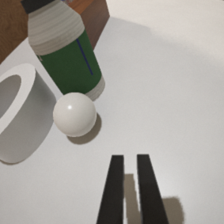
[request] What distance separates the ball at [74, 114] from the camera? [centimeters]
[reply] 12 centimeters
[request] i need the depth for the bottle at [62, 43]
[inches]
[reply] 4 inches
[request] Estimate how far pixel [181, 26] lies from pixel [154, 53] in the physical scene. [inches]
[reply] 4 inches
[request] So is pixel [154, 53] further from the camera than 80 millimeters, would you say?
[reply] yes
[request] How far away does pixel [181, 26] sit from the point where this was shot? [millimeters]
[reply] 227 millimeters
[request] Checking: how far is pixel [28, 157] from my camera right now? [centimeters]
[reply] 15 centimeters
